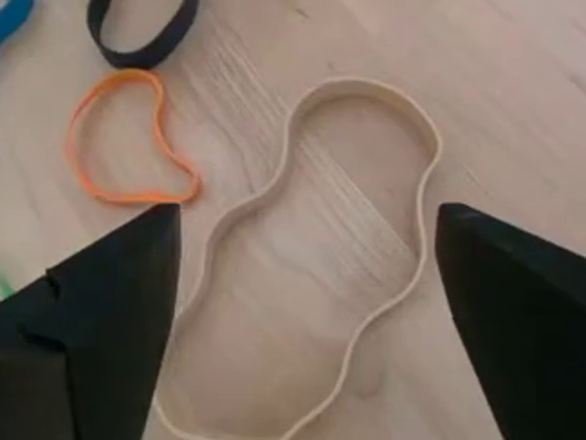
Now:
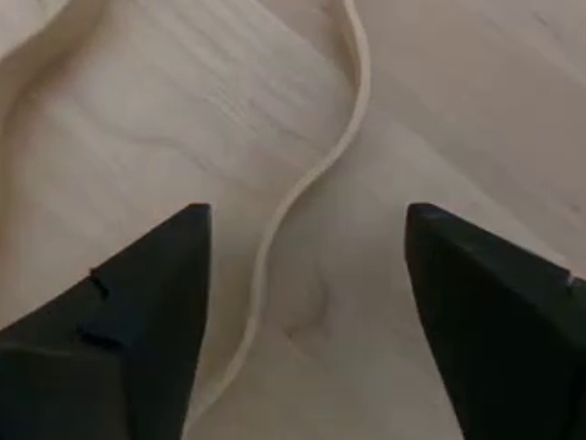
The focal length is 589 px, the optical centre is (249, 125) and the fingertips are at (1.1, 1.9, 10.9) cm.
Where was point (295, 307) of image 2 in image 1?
[366, 382]
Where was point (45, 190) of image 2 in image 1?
[235, 285]
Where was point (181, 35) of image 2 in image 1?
[323, 212]
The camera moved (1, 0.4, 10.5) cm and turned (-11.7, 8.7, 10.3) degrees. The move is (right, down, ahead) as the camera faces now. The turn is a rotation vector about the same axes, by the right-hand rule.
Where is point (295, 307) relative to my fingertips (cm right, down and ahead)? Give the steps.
In image 1: (366, 382)
Lens distortion: small
Without the rotation = (366, 382) rotated by (11.7, -8.7, -10.3) degrees = (301, 230)
Shift in y = 230 - 307 = -77 px
Pixels from centre = 230 - 125 = 105 px
Depth = (focal length * move down - pixels from centre * move ahead) / shift = (589 * 0.4 - 105 * 10.5) / (-77) = (235.6 - 1102.5) / (-77) = -866.9 / (-77) = 11.3 cm
Right of the camera = (x - centre x) * depth / focal length = (295 - 249) * 11.3 / 589 = 0.9 cm
Down from the camera = (y - centre y) * depth / focal length = (307 - 125) * 11.3 / 589 = 3.5 cm
Offset = (right, down, depth) - fingertips = (0.9, 3.5, 11.3) - (1.1, 1.9, 10.9) = (-0.2, 1.6, 0.4) cm
Between the fingers? maybe
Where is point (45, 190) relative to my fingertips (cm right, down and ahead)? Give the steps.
In image 1: (235, 285)
Lens distortion: small
Without the rotation = (235, 285) rotated by (11.7, -8.7, -10.3) degrees = (164, 170)
Shift in x = 164 - 45 = 119 px
Pixels from centre = 164 - 249 = -85 px
Depth = (focal length * move right - pixels from centre * move ahead) / shift = (589 * 1 - (-85) * 10.5) / 119 = (589 - (-892.5)) / 119 = 1481.5 / 119 = 12.4 cm
Right of the camera = (x - centre x) * depth / focal length = (45 - 249) * 12.4 / 589 = -4.3 cm
Down from the camera = (y - centre y) * depth / focal length = (190 - 125) * 12.4 / 589 = 1.4 cm
Offset = (right, down, depth) - fingertips = (-4.3, 1.4, 12.4) - (1.1, 1.9, 10.9) = (-5.4, -0.5, 1.5) cm
Between the fingers? no
